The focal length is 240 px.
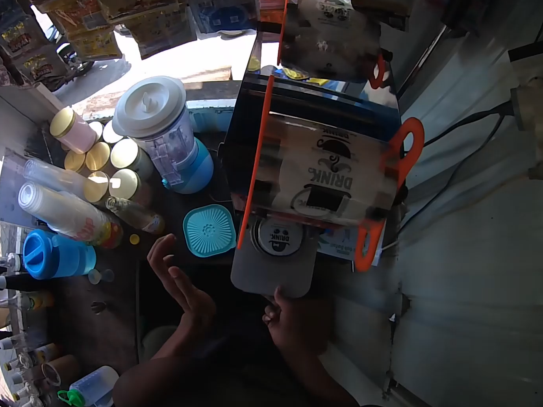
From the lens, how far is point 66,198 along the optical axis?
372 mm

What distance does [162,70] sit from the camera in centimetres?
172.9

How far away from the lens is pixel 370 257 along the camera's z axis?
0.23 m

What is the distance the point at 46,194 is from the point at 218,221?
0.45 meters

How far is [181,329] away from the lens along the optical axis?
0.33m

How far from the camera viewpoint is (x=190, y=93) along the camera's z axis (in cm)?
63.7

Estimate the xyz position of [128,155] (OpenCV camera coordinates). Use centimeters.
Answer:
(-37.5, -12.7, 55.4)

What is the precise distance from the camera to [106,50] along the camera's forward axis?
26.8 cm

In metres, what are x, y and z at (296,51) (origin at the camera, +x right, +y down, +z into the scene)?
(0.039, -0.199, 0.274)

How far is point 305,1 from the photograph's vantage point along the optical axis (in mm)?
231

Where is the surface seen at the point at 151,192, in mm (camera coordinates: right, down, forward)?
(-342, -31, 639)

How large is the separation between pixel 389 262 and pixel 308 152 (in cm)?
56.0

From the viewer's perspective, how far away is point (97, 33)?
0.22 metres

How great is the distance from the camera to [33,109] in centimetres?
41.3

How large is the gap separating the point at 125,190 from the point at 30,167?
10.45 inches

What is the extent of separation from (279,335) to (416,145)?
16.62 inches
